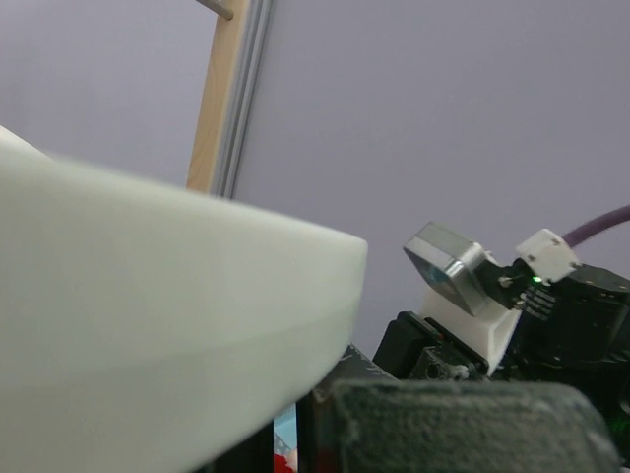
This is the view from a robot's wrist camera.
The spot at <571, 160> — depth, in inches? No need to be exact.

25 inches

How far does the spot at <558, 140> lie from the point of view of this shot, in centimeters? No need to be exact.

64 centimeters

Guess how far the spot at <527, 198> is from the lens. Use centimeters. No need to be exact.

67 centimeters

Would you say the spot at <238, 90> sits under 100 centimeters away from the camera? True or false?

True

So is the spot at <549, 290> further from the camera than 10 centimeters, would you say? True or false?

True

